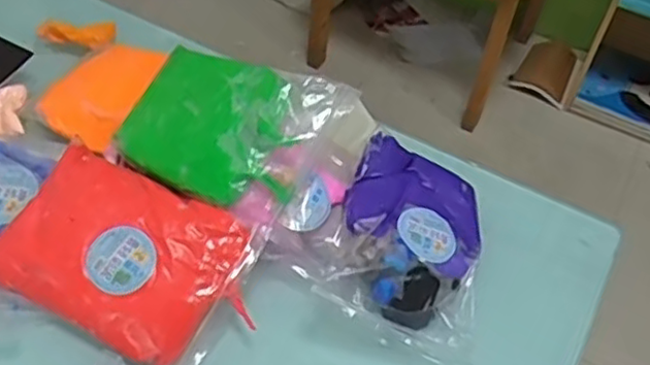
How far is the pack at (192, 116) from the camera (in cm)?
77.9
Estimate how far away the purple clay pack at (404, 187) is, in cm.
79.1
